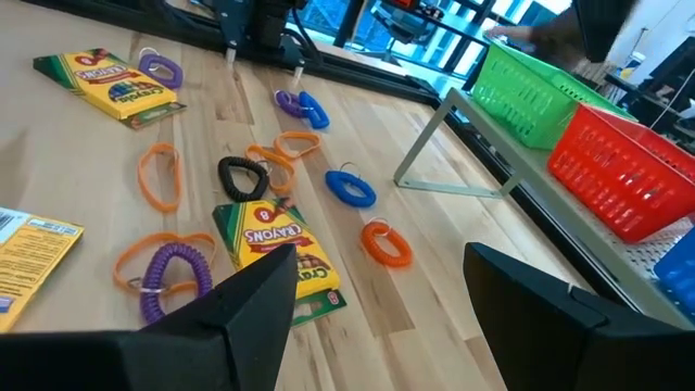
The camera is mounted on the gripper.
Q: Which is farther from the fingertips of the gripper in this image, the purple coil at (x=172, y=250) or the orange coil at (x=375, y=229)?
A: orange coil
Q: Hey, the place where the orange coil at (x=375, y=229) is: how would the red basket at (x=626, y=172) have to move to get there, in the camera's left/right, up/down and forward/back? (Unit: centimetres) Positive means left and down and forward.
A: [17.7, 5.3, 11.0]
